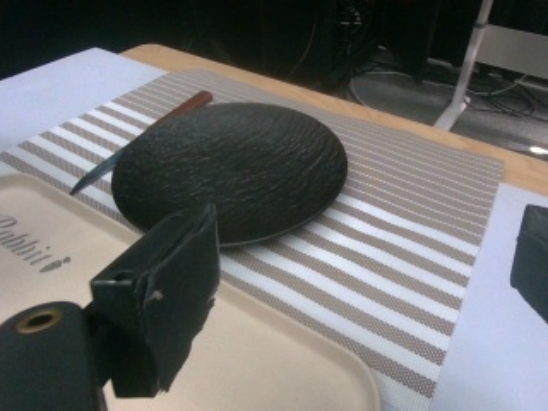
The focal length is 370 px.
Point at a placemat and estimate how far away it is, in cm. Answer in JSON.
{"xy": [365, 274], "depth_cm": 28.4}
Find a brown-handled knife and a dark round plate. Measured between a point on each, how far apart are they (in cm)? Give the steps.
Brown-handled knife: at (201, 98), depth ≈ 45.1 cm
Dark round plate: at (249, 158), depth ≈ 36.9 cm
Gap across the image ≈ 11.3 cm
Depth gap = 45.1 - 36.9 = 8.2 cm
Total distance = √(gap across the image² + depth gap²) = √(11.3² + 8.2²) = 14.0 cm
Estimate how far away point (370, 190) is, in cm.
35.4
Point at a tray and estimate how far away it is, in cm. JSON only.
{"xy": [264, 363], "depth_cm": 22.9}
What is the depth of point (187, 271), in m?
0.072
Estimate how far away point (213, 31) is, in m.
1.517
